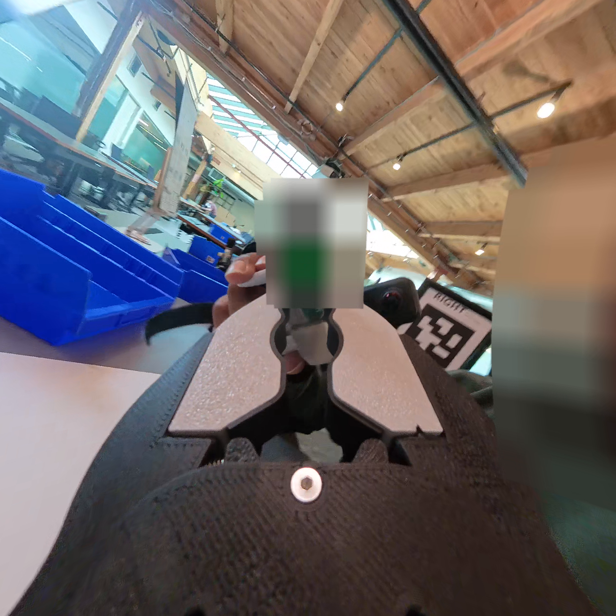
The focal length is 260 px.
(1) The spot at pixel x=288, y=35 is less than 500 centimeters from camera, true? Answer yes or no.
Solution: Yes
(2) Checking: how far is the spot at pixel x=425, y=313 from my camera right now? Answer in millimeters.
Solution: 798 millimeters
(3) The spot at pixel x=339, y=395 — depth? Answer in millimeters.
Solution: 72 millimeters
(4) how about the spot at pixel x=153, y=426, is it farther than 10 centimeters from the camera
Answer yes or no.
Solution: No
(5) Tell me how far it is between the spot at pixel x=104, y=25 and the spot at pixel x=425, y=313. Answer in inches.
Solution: 248.9 inches
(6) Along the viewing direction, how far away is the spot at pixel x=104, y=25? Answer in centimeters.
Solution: 391.3 centimeters
